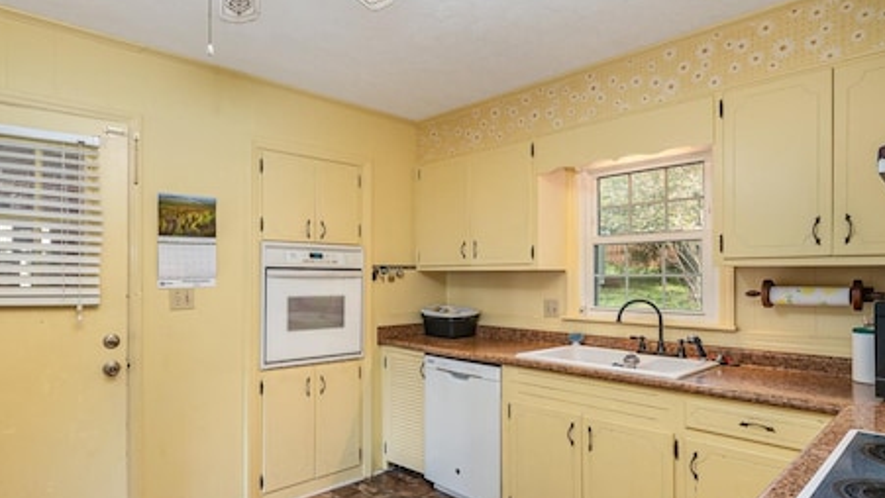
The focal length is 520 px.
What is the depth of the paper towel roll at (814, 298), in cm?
221.7
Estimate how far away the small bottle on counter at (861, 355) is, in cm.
199.6
